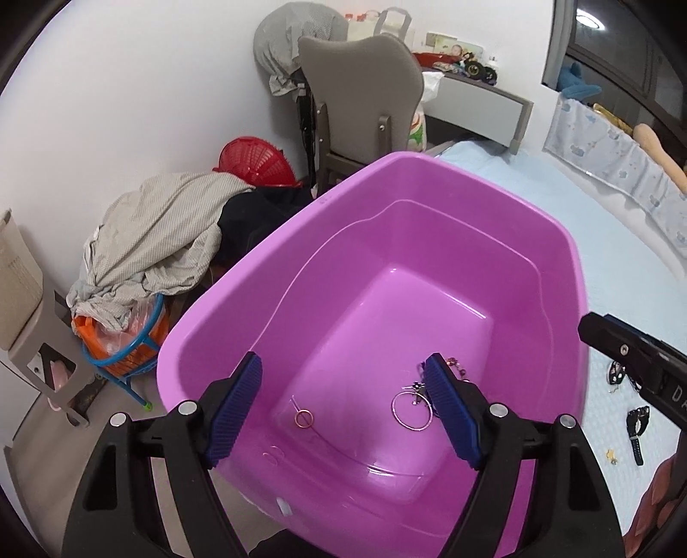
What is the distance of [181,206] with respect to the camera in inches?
25.97

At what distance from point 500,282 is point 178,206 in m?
0.83

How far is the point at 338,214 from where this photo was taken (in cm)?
23.0

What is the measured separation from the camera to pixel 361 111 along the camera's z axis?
0.69 metres

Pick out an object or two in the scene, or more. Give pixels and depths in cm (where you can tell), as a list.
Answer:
- silver hoop [411,410]
- purple plastic tub [430,180]: 29.9 cm
- small gold ring [303,417]
- grey chair [361,99]: 65.6 cm
- red basket [253,165]: 84.4 cm
- orange basket [120,339]: 49.6 cm

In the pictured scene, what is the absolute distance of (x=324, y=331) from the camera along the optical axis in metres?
0.32

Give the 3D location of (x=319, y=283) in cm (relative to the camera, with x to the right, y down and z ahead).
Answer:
(-2.4, -0.4, 25.4)

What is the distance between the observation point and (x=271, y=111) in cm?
100.9

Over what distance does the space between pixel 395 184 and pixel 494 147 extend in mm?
872

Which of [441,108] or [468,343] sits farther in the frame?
[441,108]

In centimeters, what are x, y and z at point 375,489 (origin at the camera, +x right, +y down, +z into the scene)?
(3.4, 22.0, 22.1)

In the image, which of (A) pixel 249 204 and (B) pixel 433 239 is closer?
(B) pixel 433 239

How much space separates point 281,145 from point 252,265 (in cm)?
126.5

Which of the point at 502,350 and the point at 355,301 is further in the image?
the point at 355,301

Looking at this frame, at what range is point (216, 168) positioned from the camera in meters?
0.97

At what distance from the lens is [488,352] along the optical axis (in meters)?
0.32

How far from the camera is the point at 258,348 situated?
20.4 centimetres

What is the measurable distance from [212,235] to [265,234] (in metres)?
0.18
